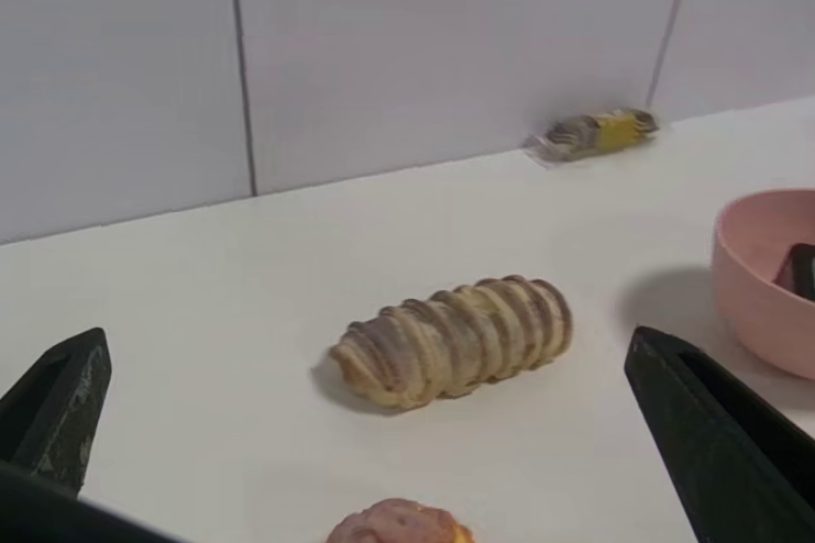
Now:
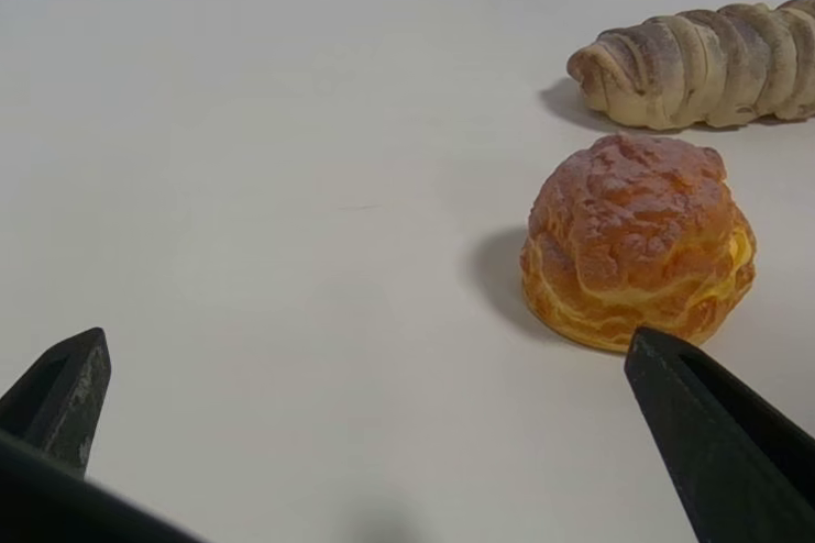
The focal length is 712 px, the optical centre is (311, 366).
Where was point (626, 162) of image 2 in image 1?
out of view
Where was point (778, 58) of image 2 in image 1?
[486, 345]
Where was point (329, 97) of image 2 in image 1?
[128, 404]
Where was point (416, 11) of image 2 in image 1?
[191, 275]
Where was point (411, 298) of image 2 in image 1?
out of view
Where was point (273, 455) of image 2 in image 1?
out of view
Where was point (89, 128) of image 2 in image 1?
out of view
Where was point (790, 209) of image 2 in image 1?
[517, 480]
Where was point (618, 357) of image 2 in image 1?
out of view
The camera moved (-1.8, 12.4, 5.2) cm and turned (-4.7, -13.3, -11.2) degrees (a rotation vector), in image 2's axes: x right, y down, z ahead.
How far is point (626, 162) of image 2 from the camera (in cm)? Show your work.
In image 1: out of view, so can't triangulate
Depth by eye ≈ 21.6 cm
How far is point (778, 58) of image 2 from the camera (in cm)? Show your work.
In image 1: (486, 345)
Lens distortion: small
Corrected for the turn = (486, 345) rotated by (4.7, 13.3, 11.2) degrees = (682, 337)
Parallax in y = 337 - 58 = 279 px
Pixels from centre = 337 - 366 = -29 px
Depth = (focal length * move down - pixels from centre * move ahead) / parallax = (712 * 12.4 - (-29) * 5.2) / 279 = (8828.8 - (-150.8)) / 279 = 8979.6 / 279 = 32.2 cm
